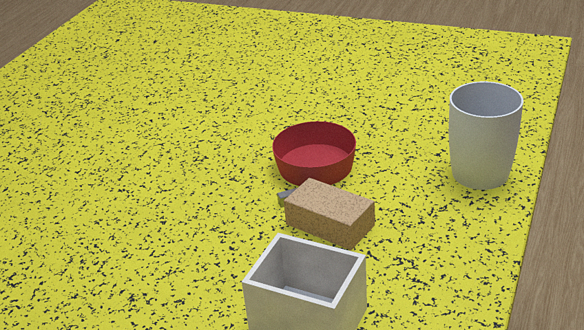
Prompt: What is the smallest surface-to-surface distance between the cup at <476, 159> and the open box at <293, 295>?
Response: 10.0 inches.

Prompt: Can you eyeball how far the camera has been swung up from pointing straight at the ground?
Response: 55°.

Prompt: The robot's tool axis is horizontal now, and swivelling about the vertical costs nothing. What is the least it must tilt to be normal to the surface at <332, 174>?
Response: 9°.

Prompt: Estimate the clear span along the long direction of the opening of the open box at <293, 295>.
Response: 3.7 inches.

